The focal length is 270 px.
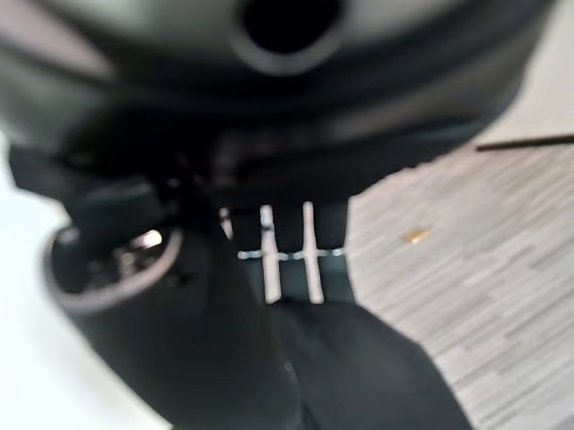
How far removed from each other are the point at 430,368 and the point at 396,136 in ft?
0.287

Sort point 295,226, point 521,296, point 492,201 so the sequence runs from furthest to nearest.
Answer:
point 492,201 > point 521,296 > point 295,226

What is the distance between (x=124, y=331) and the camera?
0.183ft

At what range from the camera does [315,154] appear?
60mm

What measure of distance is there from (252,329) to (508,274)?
1.081 meters

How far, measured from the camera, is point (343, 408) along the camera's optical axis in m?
0.085

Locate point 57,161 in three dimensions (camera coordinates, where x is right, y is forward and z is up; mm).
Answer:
(-46, 54, 12)

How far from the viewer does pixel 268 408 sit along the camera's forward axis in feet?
0.252

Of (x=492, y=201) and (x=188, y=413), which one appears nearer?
(x=188, y=413)

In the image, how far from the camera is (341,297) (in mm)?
115

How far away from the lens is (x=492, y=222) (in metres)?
1.092

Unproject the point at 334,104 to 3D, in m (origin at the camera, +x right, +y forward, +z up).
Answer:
(0.009, 0.050, 0.022)

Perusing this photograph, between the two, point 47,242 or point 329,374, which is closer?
point 47,242

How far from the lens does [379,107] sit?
5.1cm

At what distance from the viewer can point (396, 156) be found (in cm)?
6.4

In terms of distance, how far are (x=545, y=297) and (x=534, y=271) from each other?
106 mm

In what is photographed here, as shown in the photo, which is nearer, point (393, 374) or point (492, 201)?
point (393, 374)

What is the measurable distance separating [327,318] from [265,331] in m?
0.037

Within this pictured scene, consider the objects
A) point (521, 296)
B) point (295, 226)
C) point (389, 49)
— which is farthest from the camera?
point (521, 296)

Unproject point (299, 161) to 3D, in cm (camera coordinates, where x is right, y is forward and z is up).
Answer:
(0.3, 6.1, 1.4)

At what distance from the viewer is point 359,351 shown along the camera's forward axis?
0.315 ft

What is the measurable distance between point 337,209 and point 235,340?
0.216ft

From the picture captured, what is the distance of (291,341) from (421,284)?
1.081 m
